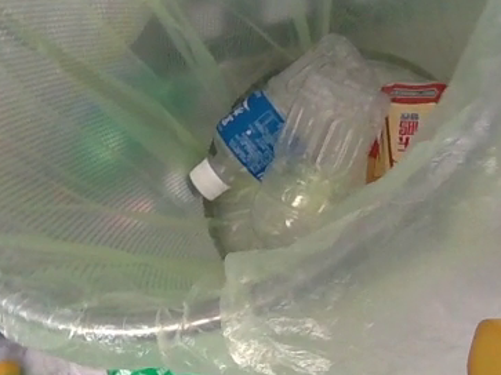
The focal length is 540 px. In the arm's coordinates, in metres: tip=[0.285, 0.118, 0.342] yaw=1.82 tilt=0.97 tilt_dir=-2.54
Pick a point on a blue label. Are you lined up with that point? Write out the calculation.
Blue label: at (250, 134)
Spot straight below the gripper: (291, 363)
Gap right in the image ≈ -0.090 m
Gap up in the image ≈ 0.180 m
Image right, in the arm's axes = (cos(yaw), sin(yaw)) = (cos(1.82), sin(1.82)) = (-0.247, 0.969)
Image up, in the arm's axes = (-sin(yaw), cos(yaw)) = (-0.969, -0.247)
Move = gap right * image right + gap up * image up = -0.090 * (-0.247, 0.969) + 0.180 * (-0.969, -0.247) = (-0.152, -0.132) m
Target = tip + move = (0.285, 0.118) + (-0.152, -0.132) = (0.133, -0.014) m
Distance to move = sqrt((-0.152)^2 + (-0.132)^2) = 0.201 m
Lined up (within 0.02 m)? 0.201 >= 0.02, so no
